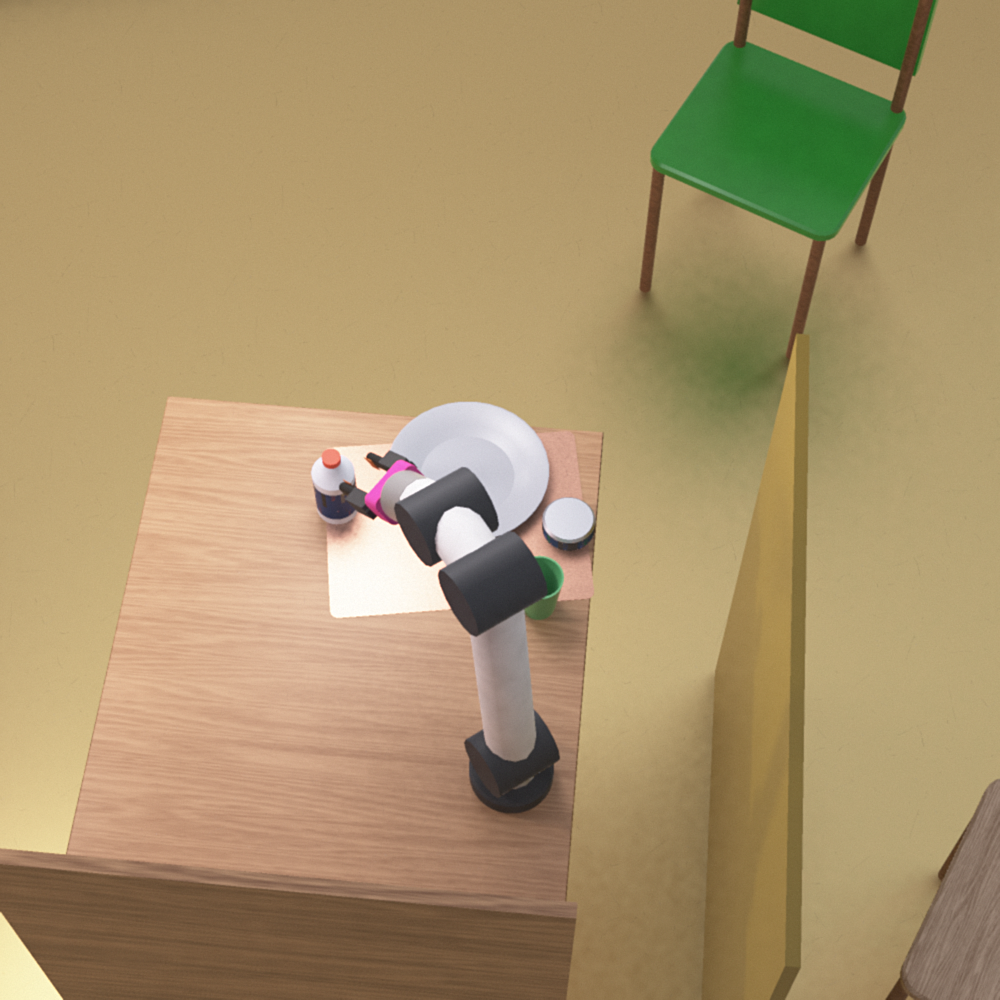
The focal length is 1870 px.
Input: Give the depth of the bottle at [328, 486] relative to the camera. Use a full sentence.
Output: The estimated depth of the bottle at [328, 486] from the camera is 2.93 m.
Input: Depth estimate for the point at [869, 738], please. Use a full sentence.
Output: In camera coordinates, the point at [869, 738] has a depth of 3.80 m.
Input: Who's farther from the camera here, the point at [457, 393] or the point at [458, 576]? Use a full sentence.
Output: Between the point at [457, 393] and the point at [458, 576], the one lying at greater depth is the point at [457, 393].
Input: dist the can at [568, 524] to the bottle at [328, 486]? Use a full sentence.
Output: The direct distance between the can at [568, 524] and the bottle at [328, 486] works out to 0.39 m.
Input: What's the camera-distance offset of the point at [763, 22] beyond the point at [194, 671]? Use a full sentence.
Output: With the point at [194, 671] set to zero depth, the point at [763, 22] sits at 1.93 m.
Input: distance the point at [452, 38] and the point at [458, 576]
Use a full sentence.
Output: The direct distance between the point at [452, 38] and the point at [458, 576] works out to 2.77 m.
